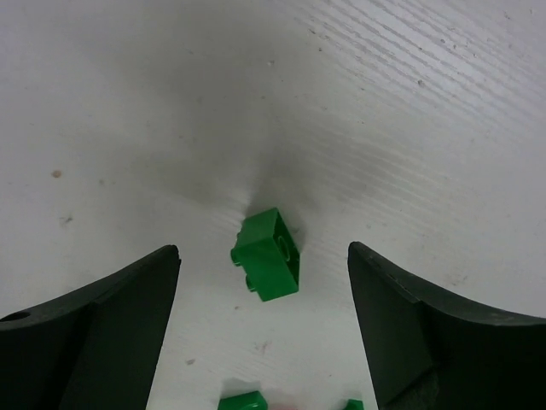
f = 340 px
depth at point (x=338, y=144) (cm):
16.0
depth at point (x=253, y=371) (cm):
22.8
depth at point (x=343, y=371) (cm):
22.1
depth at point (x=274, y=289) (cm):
15.8
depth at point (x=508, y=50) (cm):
13.8
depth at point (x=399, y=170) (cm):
16.3
